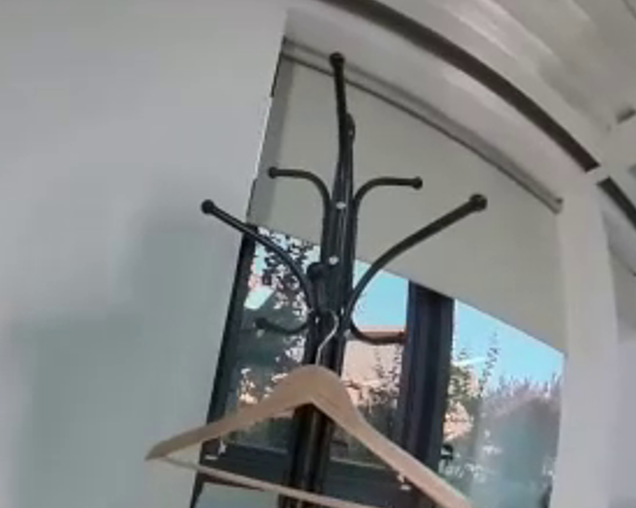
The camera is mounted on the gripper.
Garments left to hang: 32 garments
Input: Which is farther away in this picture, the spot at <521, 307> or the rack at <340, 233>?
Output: spot at <521, 307>
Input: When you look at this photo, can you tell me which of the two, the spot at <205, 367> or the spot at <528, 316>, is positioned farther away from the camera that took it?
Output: spot at <528, 316>
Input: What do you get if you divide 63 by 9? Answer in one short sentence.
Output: Dividing 63 by 9 gives 7.
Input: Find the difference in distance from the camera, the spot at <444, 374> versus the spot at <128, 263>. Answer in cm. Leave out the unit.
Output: 50.6
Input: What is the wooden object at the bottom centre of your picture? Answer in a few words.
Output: A clothes hanger.
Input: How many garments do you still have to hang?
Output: I still have 32 garments to hang.
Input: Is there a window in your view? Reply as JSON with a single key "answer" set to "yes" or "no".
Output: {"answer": "yes"}
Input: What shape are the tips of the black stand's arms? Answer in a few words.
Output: Round, like small balls.
